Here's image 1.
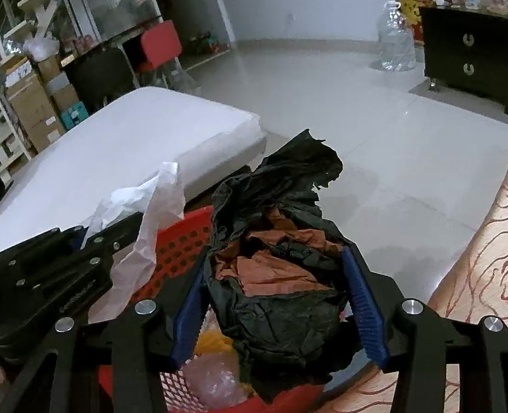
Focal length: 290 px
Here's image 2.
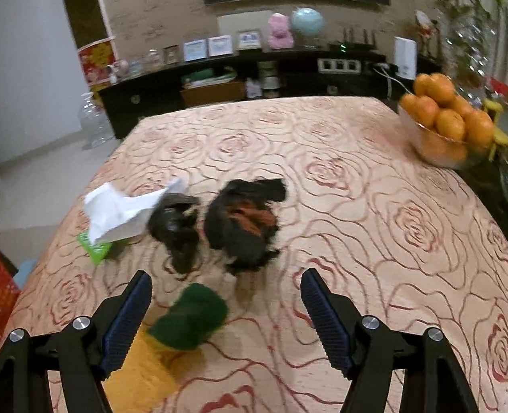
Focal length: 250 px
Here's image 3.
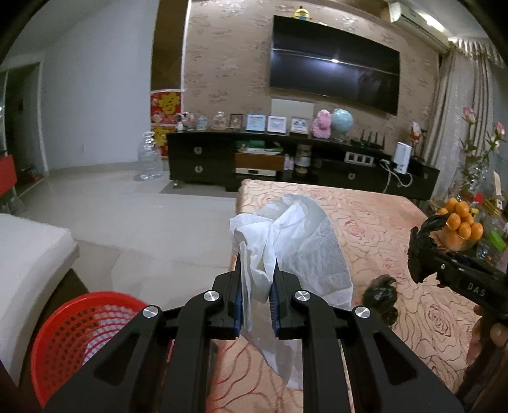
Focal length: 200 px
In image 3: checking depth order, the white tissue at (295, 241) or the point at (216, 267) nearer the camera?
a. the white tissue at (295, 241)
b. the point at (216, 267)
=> a
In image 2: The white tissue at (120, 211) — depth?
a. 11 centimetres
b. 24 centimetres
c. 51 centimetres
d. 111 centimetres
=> b
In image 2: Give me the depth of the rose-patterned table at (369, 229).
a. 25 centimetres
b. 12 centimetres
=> a
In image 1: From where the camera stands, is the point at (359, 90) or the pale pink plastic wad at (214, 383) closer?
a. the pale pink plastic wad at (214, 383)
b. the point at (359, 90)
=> a
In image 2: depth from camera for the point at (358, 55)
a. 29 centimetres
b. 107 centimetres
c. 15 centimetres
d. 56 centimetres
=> b
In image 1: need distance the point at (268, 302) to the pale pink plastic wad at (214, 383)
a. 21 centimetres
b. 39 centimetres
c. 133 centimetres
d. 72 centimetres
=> a
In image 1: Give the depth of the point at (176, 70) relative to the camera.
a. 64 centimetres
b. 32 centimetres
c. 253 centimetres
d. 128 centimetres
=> c
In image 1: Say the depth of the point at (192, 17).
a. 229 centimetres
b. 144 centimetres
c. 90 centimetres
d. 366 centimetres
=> d
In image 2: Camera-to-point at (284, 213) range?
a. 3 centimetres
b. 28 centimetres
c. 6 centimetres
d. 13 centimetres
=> b
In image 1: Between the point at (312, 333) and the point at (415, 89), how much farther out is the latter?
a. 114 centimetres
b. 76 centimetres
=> a
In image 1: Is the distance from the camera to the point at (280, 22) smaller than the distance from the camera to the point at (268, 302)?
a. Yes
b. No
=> b
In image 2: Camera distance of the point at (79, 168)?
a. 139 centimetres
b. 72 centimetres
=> a
